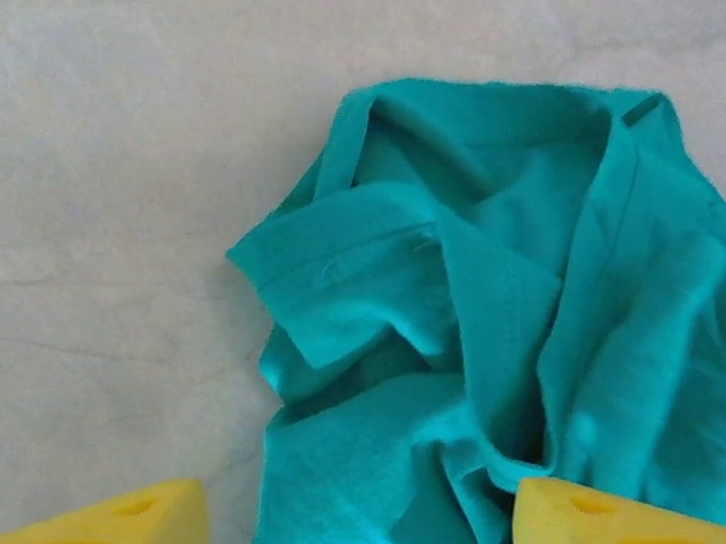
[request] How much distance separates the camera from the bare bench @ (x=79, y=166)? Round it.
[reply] 18 centimeters
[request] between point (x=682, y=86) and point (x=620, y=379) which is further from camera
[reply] point (x=682, y=86)
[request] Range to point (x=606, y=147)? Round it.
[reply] 20 centimeters
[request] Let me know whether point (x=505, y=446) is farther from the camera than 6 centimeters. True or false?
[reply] true
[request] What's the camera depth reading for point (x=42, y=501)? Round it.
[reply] 16 centimeters
